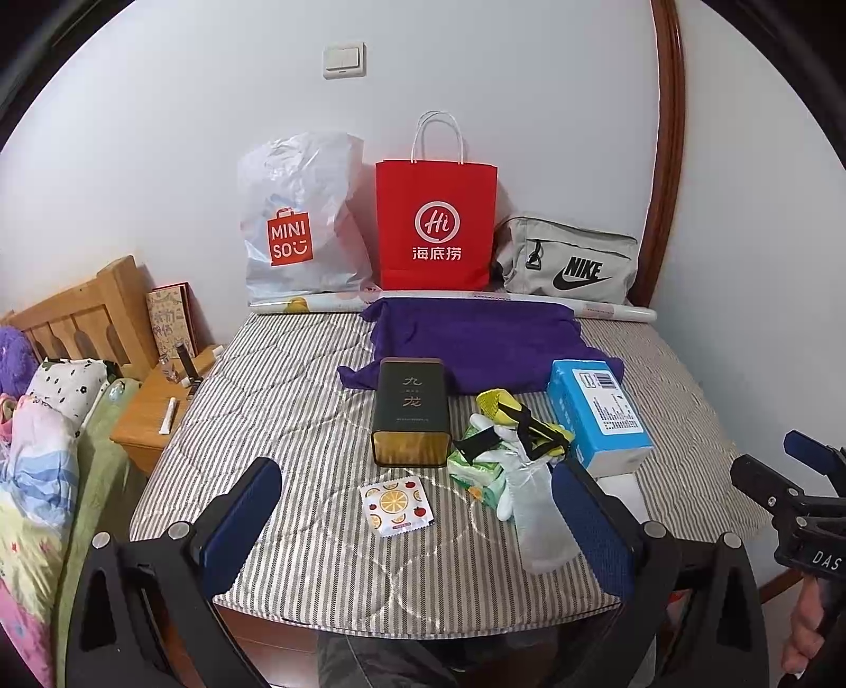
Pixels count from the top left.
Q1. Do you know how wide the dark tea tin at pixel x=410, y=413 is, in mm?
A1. I'd put it at 79 millimetres.

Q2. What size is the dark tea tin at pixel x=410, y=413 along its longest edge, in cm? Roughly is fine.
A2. 13 centimetres.

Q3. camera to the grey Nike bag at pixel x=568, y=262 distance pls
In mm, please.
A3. It's roughly 595 millimetres from the lens.

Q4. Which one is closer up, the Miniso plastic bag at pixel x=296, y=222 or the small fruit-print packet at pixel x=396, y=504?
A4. That would be the small fruit-print packet.

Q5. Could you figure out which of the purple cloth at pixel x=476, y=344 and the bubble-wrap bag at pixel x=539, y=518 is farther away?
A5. The purple cloth lies farther out.

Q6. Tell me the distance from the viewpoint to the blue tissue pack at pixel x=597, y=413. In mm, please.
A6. Maybe 333 millimetres.

